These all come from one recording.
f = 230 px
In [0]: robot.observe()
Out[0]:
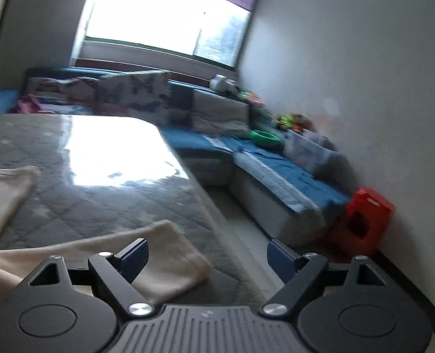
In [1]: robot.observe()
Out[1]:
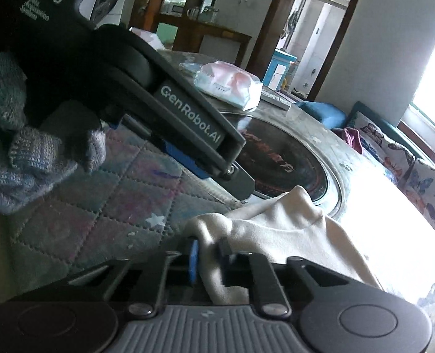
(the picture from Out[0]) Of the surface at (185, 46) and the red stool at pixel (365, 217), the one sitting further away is the surface at (185, 46).
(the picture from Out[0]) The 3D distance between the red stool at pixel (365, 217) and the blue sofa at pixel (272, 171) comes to 2.4 ft.
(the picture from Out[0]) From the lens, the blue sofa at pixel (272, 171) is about 5.1 ft away.
